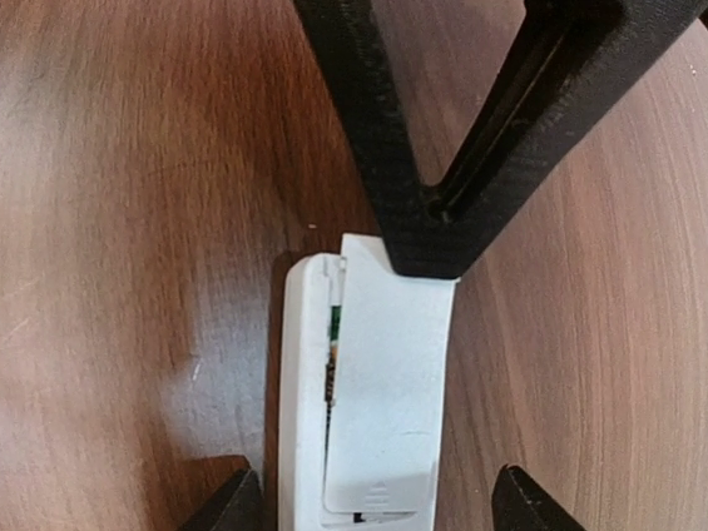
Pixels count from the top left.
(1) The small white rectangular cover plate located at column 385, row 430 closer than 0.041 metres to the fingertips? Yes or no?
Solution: Yes.
